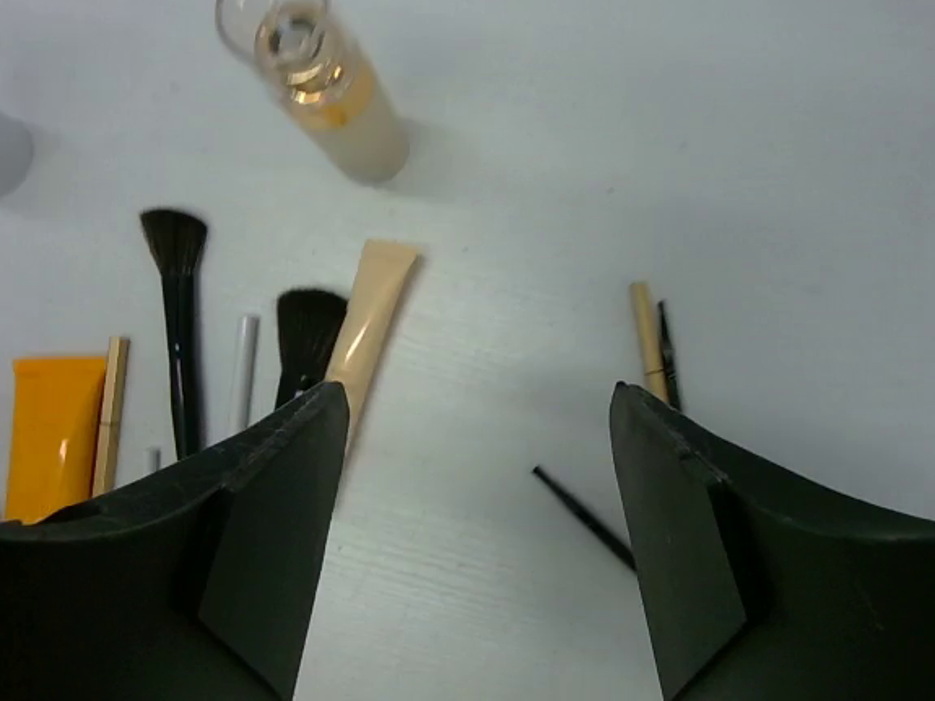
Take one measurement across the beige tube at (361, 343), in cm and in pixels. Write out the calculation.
True size ~ 2.0 cm
Endpoints: (338, 335), (383, 351)
Size in the image = sqrt((383 - 338)**2 + (351 - 335)**2) = 48 px
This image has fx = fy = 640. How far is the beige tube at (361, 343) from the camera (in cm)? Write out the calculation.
Depth = focal length * true size / size in the image = 640 * 2.0 / 48 = 26.7 cm
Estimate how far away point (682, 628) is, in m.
0.097
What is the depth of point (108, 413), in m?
0.282
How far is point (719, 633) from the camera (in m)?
0.081
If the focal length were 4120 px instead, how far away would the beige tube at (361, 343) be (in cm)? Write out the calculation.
Depth = focal length * true size / size in the image = 4120 * 2.0 / 48 = 171.7 cm
